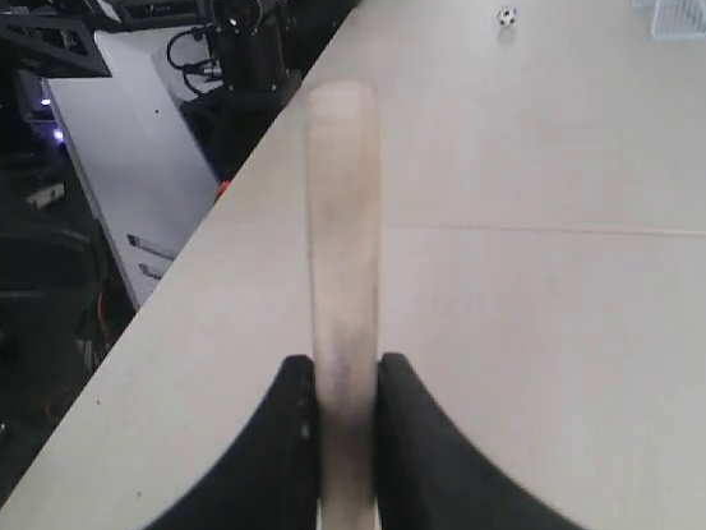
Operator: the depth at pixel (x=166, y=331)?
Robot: 56.8 cm
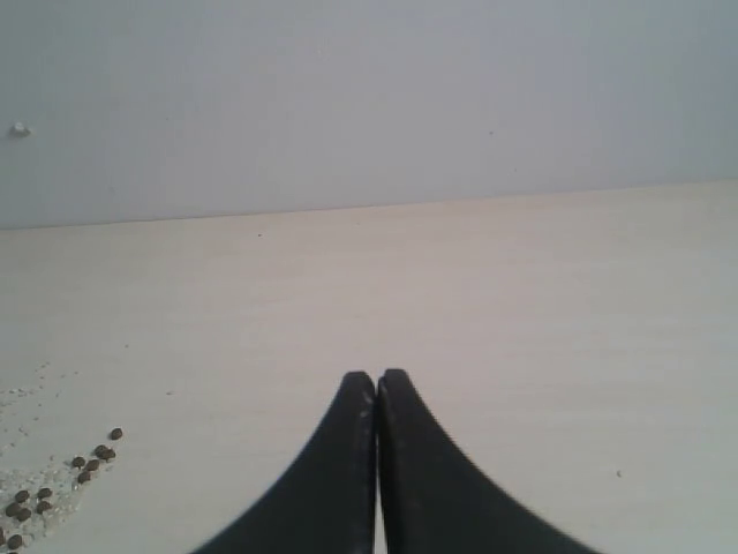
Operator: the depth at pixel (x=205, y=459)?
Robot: 36.9 cm
